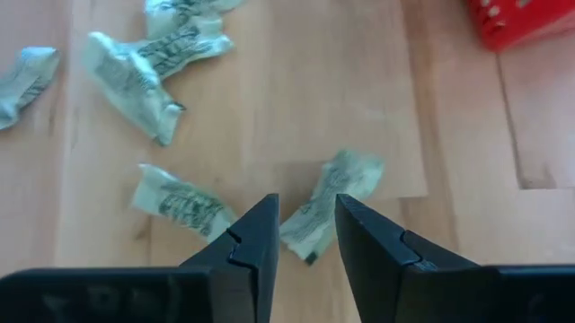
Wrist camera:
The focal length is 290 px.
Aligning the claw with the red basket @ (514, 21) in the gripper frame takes 9 cm right and 7 cm up.
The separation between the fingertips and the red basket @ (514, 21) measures 12 cm.
